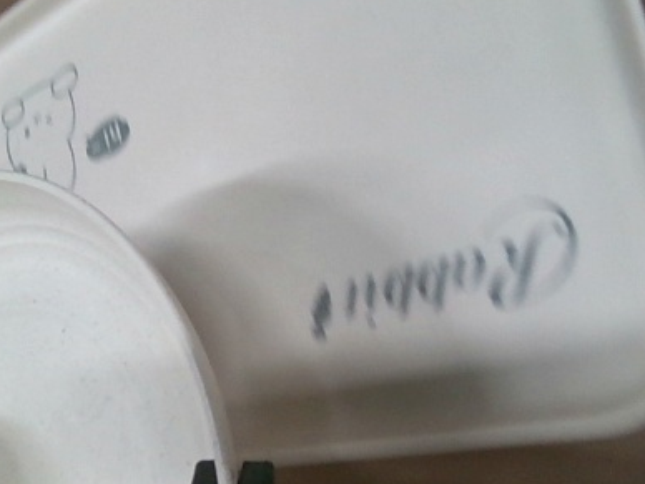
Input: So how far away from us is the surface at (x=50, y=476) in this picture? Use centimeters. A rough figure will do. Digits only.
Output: 18
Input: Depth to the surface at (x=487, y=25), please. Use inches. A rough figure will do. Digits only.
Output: 8
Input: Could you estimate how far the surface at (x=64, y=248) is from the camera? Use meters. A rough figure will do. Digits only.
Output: 0.18
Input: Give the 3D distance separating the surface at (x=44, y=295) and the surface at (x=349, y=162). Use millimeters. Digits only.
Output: 105
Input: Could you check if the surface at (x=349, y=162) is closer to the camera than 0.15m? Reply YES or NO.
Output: NO.
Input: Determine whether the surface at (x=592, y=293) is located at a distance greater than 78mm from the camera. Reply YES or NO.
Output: YES.
